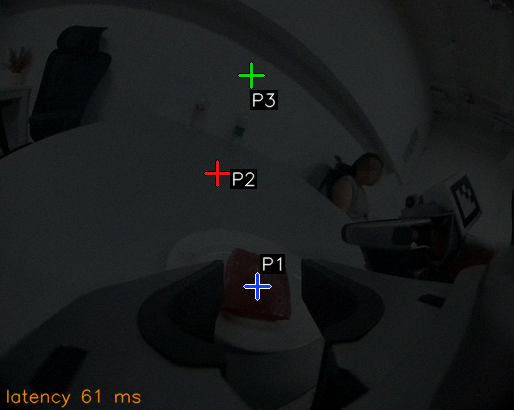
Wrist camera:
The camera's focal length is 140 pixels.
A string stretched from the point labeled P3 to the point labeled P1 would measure 98.3 cm.
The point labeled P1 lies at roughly 11.3 cm from the camera.
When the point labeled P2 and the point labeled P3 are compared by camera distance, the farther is the point labeled P3.
